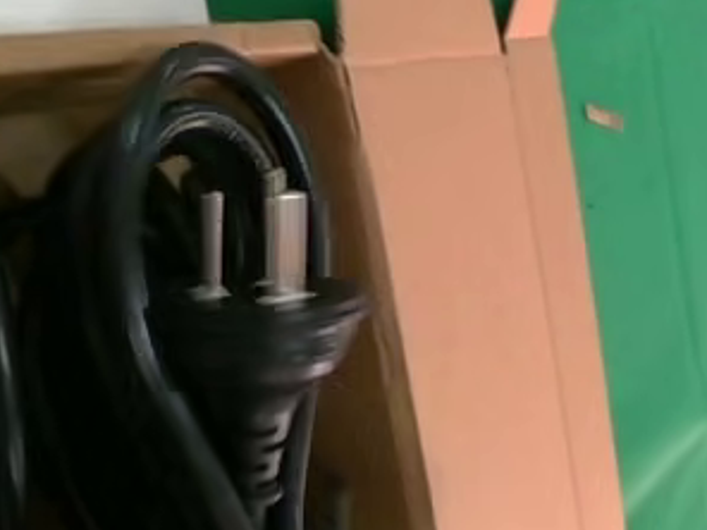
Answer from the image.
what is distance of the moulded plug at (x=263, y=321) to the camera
Measured from the camera, the moulded plug at (x=263, y=321) is 15.0 cm away.

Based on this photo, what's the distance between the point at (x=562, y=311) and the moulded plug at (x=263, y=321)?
Going straight from the point at (x=562, y=311) to the moulded plug at (x=263, y=321) covers 26.8 cm.

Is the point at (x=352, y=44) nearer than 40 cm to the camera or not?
yes

